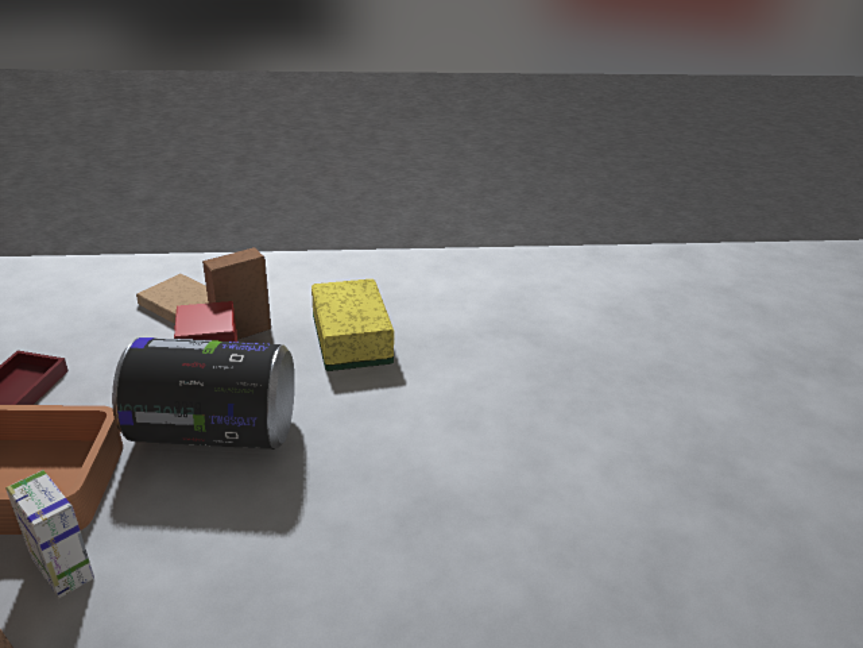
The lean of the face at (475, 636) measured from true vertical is 90 degrees.
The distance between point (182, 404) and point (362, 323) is 17.3 centimetres.
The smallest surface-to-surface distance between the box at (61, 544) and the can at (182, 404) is 7.1 centimetres.
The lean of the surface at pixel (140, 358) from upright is 74 degrees.
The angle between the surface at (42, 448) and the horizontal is 0 degrees.
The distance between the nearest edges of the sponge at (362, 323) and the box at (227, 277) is 3.8 centimetres.
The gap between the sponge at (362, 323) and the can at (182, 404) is 4.8 centimetres.
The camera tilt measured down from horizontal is 33 degrees.
